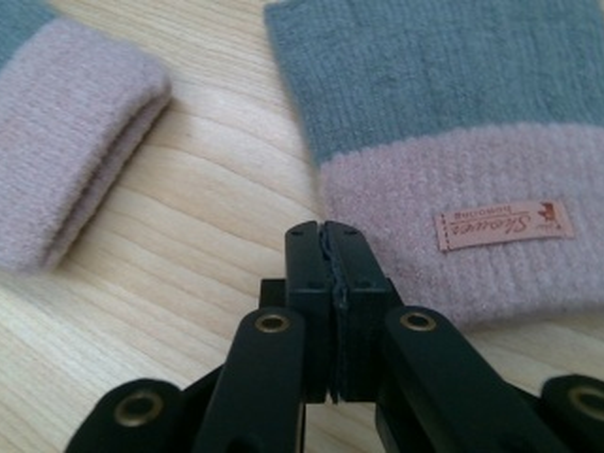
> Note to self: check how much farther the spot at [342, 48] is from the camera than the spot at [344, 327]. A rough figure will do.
7 centimeters
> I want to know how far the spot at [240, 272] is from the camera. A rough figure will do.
12 centimeters
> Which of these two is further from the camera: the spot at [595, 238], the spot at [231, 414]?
The spot at [595, 238]
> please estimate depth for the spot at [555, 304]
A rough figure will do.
11 centimeters
